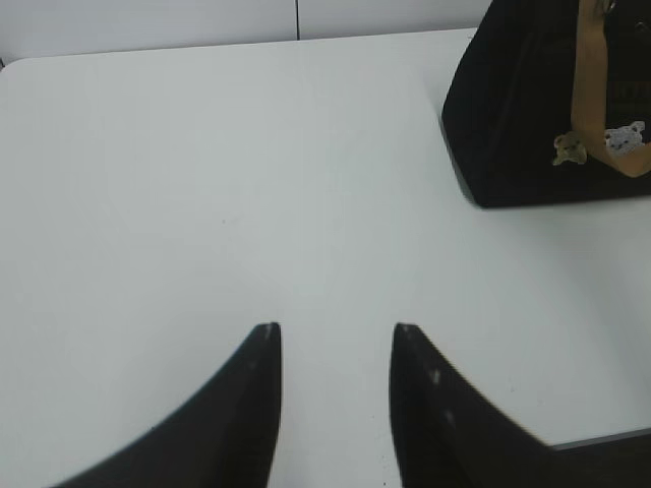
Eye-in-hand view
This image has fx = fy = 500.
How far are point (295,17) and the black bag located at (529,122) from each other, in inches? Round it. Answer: About 14 inches.
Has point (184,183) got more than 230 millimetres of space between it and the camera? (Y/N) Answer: Y.
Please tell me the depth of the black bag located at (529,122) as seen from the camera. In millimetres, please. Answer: About 394 millimetres.
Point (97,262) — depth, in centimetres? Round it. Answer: About 40 centimetres.
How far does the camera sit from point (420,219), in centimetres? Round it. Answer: About 45 centimetres.
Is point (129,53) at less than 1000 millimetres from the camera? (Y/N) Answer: Y.
